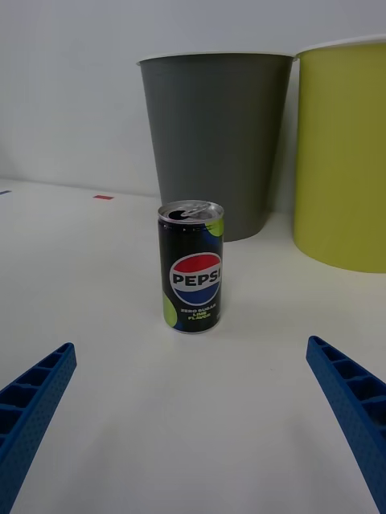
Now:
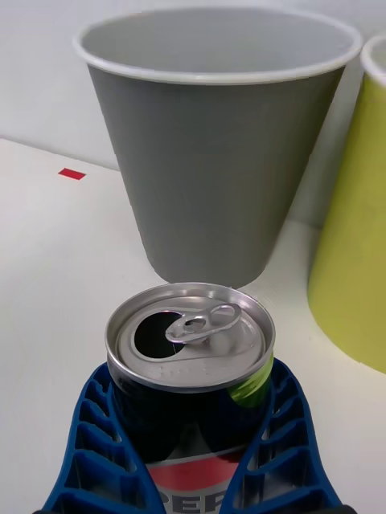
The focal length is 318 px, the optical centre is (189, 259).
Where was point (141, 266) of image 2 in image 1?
hidden
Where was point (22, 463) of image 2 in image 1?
[74, 314]
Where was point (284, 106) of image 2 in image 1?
[256, 72]
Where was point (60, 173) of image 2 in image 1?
[95, 197]
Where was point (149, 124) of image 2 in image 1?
[180, 89]
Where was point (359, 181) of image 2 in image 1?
[305, 115]
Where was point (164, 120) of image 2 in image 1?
[189, 83]
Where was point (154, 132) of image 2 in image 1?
[182, 93]
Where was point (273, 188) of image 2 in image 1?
[256, 139]
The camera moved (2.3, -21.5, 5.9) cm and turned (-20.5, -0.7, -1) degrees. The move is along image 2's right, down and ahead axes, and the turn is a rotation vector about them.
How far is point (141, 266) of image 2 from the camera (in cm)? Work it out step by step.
Same point in image 1: hidden, so can't triangulate
Estimated depth ≈ 37.7 cm
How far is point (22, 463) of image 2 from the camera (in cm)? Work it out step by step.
Same point in image 1: (74, 314)
Lens distortion: too large to triangulate
Estimated depth ≈ 24.0 cm
